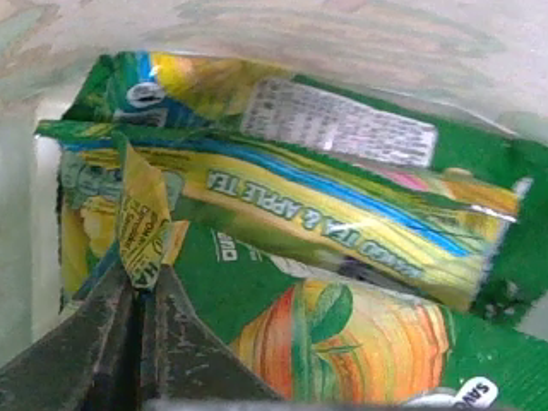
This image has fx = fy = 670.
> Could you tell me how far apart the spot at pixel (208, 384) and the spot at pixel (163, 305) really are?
Roughly 3.2 cm in a straight line.
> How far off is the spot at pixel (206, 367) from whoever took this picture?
I'd say 8.8 cm.
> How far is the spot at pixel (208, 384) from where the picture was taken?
It's 8.2 cm away.
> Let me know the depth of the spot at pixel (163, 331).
About 10.0 cm.
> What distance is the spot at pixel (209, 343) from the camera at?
The camera is 9.7 cm from the spot at pixel (209, 343).
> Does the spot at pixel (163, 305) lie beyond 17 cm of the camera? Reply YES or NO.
NO
